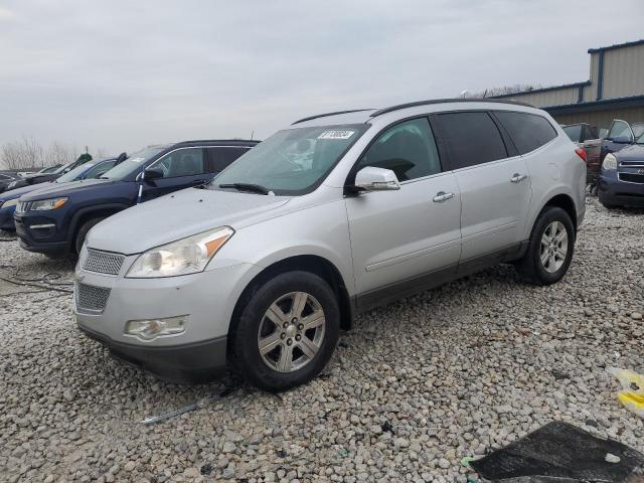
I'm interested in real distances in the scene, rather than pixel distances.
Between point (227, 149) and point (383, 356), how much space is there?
5157mm

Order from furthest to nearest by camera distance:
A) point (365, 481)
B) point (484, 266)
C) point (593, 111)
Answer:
point (593, 111)
point (484, 266)
point (365, 481)

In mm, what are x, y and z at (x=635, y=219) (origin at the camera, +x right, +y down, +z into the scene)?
(5146, -355, 8719)

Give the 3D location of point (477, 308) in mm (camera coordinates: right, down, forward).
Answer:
(1381, 595, 4719)

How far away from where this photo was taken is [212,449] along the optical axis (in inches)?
115

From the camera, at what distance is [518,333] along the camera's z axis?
418cm

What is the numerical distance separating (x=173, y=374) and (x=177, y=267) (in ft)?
2.10

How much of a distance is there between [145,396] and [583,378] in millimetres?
2874

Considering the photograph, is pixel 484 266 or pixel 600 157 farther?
pixel 600 157

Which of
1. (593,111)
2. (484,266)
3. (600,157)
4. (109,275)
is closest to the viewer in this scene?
(109,275)

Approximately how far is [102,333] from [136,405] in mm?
573

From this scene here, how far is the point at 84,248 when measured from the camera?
11.8ft

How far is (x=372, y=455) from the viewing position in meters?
2.81

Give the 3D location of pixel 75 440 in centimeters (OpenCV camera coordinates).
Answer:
(-143, 116, 309)

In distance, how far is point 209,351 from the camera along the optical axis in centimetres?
302

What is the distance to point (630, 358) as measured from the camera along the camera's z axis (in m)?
3.71

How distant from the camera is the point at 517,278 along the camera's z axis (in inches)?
209

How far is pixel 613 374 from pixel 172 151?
20.7ft

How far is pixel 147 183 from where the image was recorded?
7414 mm

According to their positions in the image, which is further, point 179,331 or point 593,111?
point 593,111

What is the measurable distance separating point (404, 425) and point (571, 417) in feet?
3.17

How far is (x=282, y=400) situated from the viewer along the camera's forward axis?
3309 millimetres
